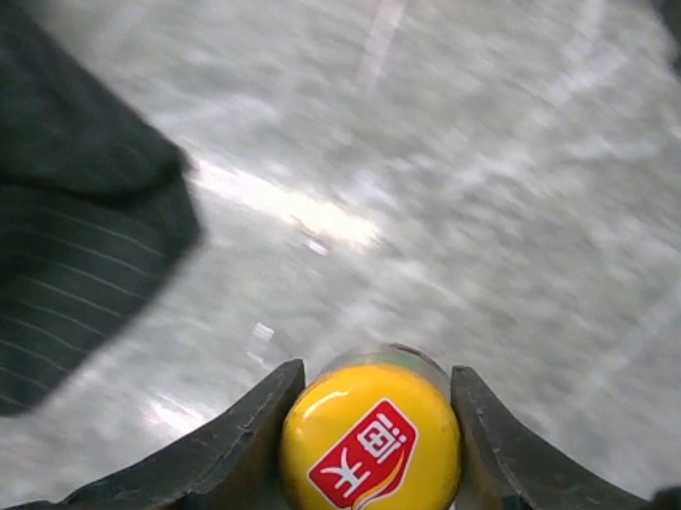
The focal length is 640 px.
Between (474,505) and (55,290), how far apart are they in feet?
0.876

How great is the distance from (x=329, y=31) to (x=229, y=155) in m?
0.078

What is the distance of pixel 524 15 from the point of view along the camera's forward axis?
0.308 metres

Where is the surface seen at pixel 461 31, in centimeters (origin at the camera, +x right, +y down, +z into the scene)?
(5.9, -10.8, 31.1)

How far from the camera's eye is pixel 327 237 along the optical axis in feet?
1.008

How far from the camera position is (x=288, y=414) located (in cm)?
11.5

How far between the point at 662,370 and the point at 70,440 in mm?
285

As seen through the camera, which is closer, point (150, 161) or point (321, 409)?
point (321, 409)

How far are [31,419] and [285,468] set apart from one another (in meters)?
0.253

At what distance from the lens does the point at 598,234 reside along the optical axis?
0.954 feet

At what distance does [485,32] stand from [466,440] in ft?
0.830

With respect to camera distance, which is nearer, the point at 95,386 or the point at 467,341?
the point at 467,341

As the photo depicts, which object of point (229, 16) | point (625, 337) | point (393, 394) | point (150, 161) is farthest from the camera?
point (229, 16)

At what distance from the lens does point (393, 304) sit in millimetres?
299

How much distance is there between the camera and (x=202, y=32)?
32.8 centimetres

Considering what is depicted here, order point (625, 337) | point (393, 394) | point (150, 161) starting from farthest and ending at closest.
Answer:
point (150, 161)
point (625, 337)
point (393, 394)

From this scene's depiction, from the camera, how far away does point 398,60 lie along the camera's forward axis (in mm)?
314

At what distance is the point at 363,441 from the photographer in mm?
106

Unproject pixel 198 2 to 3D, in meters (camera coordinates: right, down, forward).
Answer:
(-0.069, -0.125, 0.330)

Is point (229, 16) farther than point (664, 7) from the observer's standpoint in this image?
Yes

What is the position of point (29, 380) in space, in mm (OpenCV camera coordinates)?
(-146, 60, 308)

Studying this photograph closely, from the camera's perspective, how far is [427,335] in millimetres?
295

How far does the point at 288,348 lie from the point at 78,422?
0.358 ft
